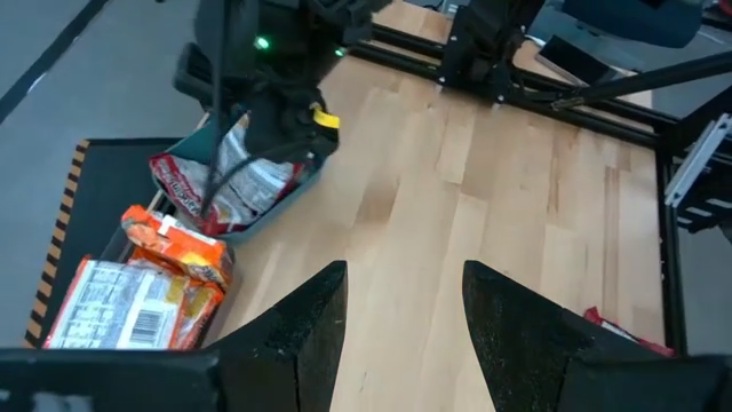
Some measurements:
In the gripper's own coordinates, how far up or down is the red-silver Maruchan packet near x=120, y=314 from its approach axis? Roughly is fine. Shift 16 centimeters down.
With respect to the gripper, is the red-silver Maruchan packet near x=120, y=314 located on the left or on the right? Left, as far as I can tell.
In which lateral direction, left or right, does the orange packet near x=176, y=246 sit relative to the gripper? Left.
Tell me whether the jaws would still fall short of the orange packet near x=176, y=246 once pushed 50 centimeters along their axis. No
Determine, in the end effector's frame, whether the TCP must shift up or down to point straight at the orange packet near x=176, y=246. Move the gripper down.
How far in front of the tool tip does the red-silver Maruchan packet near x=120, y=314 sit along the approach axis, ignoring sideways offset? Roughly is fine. 20 centimeters more.
